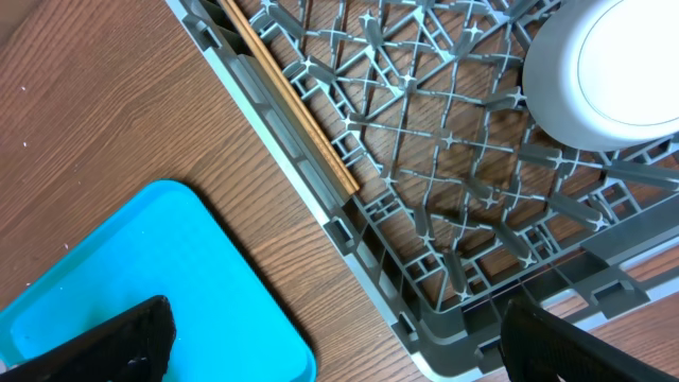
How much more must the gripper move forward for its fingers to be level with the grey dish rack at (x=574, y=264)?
About 17.7 cm.
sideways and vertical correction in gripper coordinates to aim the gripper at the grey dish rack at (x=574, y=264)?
Right by 21.0 cm, down by 11.5 cm.
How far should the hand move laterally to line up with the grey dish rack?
Right by 21.0 cm.
